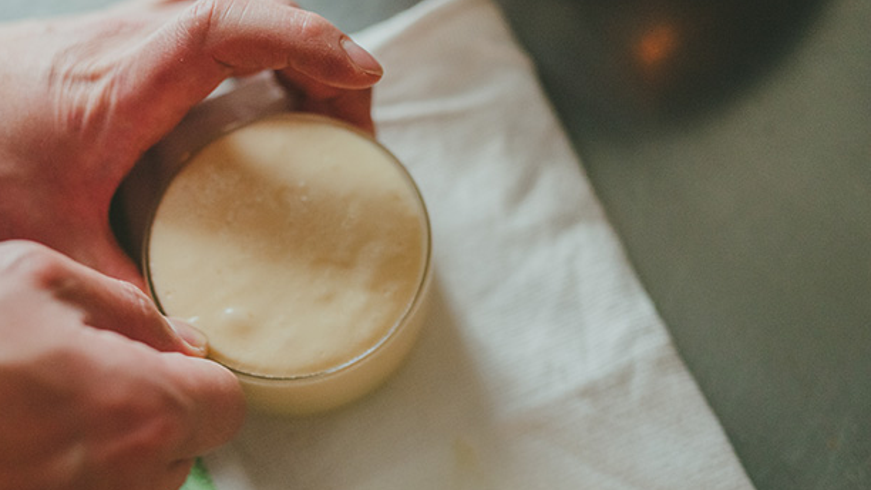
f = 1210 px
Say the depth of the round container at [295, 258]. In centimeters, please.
33.8cm.

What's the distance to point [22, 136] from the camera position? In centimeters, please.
34.5cm.

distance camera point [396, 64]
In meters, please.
0.410m.

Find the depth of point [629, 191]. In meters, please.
0.396m.

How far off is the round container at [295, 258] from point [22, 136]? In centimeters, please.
8.6cm.

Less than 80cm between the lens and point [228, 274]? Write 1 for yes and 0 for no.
1

